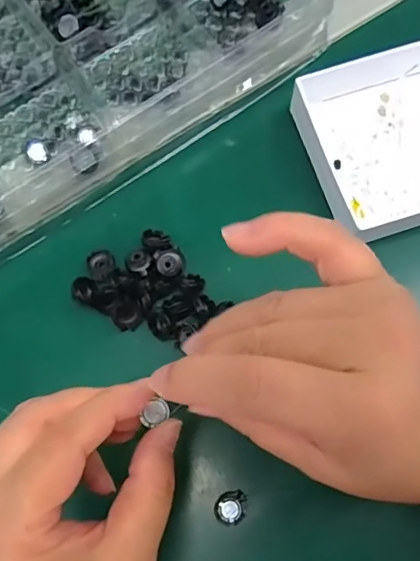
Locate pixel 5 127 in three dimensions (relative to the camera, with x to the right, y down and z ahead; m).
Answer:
(-0.116, -0.083, 0.306)

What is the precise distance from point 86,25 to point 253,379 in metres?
0.266

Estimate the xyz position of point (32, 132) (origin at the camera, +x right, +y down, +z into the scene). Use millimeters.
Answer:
(-100, -80, 305)

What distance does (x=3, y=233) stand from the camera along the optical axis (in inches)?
11.72

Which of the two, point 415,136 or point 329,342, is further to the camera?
point 415,136

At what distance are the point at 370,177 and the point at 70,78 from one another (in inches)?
7.33

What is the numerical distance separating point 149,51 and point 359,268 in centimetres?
21.6

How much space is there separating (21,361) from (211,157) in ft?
0.549

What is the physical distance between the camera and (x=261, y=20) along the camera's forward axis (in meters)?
0.316

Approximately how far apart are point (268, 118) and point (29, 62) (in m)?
0.145

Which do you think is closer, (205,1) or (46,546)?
(46,546)

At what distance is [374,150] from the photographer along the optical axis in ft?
1.021

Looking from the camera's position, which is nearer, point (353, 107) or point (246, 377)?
point (246, 377)

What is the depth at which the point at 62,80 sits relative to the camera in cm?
31.7

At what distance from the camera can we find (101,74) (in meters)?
0.317

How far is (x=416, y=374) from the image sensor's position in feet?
0.467

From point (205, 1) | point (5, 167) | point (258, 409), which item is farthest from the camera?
point (205, 1)

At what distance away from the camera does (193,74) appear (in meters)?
0.315

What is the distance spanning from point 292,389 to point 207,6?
0.896ft

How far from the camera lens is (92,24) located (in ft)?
1.054

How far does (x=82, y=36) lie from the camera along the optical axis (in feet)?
1.052

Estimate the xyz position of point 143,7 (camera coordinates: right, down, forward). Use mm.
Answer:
(-38, -158, 330)

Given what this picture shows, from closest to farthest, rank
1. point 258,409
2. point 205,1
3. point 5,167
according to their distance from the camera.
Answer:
point 258,409
point 5,167
point 205,1
